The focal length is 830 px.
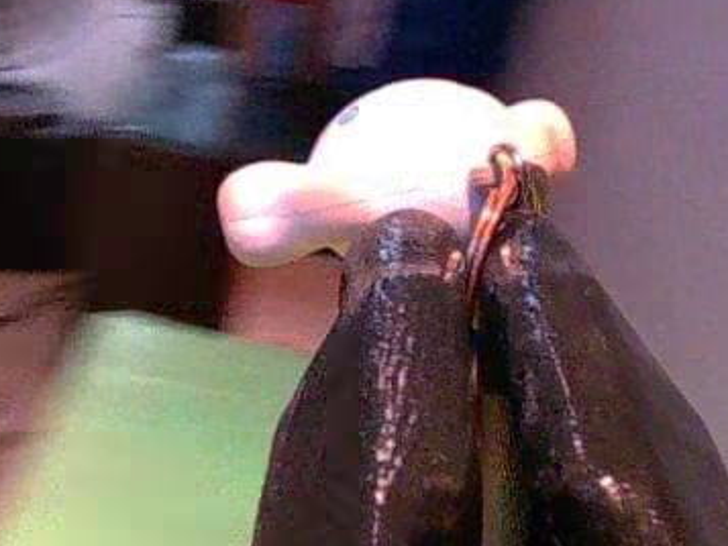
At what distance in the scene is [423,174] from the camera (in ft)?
0.336

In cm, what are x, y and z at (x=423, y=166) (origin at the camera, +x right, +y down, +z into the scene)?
(0.8, -1.4, 10.3)

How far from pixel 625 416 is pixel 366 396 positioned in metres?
0.020

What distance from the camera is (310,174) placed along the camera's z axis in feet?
0.364

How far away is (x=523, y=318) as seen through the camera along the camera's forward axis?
0.072m

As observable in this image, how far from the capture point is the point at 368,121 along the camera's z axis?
0.374 feet

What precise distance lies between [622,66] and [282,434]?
2.723 feet

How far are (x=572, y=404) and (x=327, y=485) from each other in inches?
0.77

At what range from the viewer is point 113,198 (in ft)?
3.088

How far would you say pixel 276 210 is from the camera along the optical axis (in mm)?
109

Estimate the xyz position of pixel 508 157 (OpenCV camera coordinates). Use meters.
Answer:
(0.017, -0.014, 0.098)

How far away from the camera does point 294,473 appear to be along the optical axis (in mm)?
64

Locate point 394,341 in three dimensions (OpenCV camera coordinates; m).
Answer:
(0.003, 0.006, 0.069)

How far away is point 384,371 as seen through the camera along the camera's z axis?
0.066 meters

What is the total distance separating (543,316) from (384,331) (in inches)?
0.55

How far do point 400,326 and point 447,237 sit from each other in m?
0.018

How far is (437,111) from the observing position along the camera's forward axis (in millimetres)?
109
